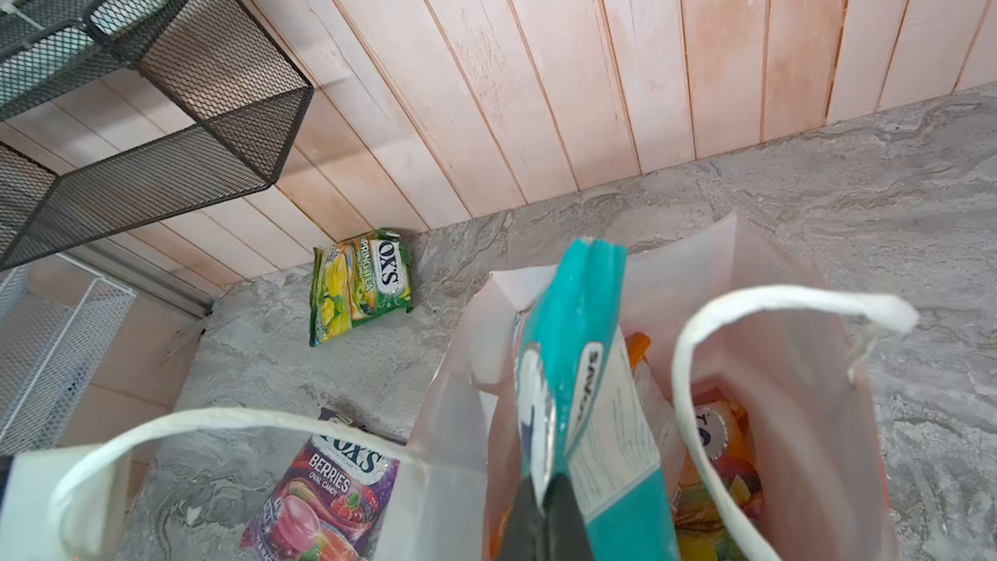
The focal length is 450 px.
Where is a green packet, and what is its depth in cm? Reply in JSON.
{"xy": [363, 268], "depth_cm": 56.9}
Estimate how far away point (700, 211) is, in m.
0.495
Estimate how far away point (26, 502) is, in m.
0.112
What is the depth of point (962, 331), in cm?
35.9
